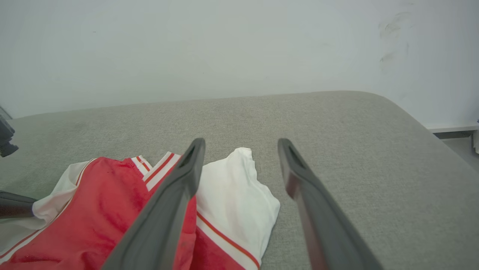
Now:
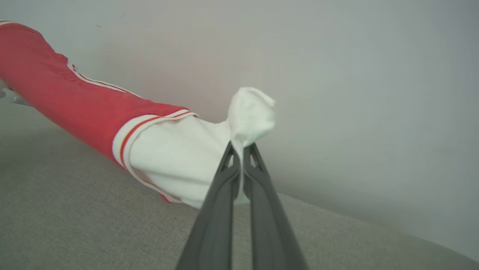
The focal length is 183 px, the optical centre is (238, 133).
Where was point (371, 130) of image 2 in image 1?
[295, 47]
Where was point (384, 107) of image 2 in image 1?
[295, 30]
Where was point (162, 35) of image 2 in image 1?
[155, 23]
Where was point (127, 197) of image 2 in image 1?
[166, 110]
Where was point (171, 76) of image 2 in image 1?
[165, 51]
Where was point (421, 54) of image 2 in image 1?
out of view
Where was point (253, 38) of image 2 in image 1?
[212, 9]
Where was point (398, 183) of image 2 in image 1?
[326, 80]
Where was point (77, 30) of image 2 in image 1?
[90, 37]
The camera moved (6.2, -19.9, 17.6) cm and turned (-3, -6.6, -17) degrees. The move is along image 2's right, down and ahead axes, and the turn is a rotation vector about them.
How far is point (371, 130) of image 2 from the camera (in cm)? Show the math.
Same point in image 1: (295, 47)
Lens distortion: small
Without the rotation = (295, 47) rotated by (3, 6.6, 17) degrees = (347, 56)
Disparity in y = 56 − 130 = -74 px
Pixels from centre = 56 − 133 = -77 px
Depth = (focal length × move down − pixels from centre × move ahead) / disparity = (183 × (-19.9) − (-77) × 17.6) / (-74) = (-3641.7 − (-1355.2)) / (-74) = -2286.5 / (-74) = 30.9 cm
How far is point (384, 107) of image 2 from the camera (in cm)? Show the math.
Same point in image 1: (295, 30)
Lens distortion: small
Without the rotation = (295, 30) rotated by (3, 6.6, 17) degrees = (353, 38)
Disparity in y = 38 − 107 = -69 px
Pixels from centre = 38 − 133 = -95 px
Depth = (focal length × move down − pixels from centre × move ahead) / disparity = (183 × (-19.9) − (-95) × 17.6) / (-69) = (-3641.7 − (-1672)) / (-69) = -1969.7 / (-69) = 28.5 cm
